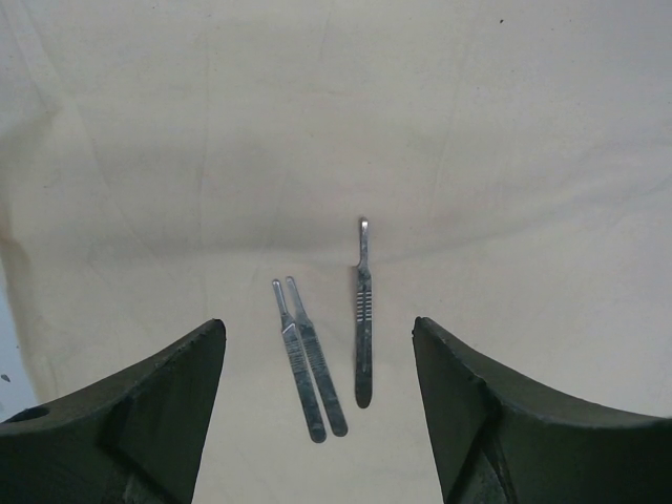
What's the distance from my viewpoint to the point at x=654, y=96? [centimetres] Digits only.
24.4
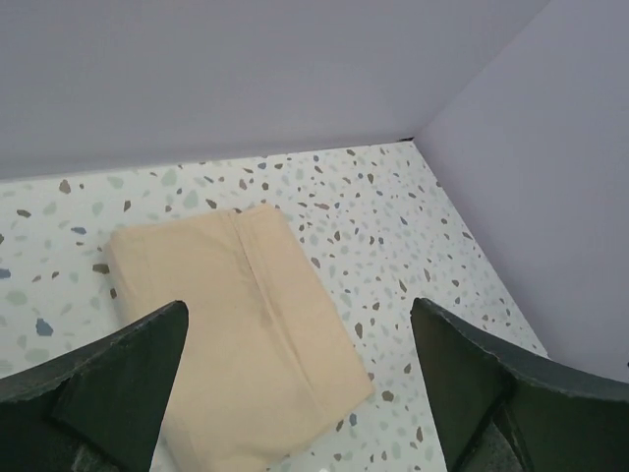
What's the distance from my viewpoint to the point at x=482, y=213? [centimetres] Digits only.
87.6
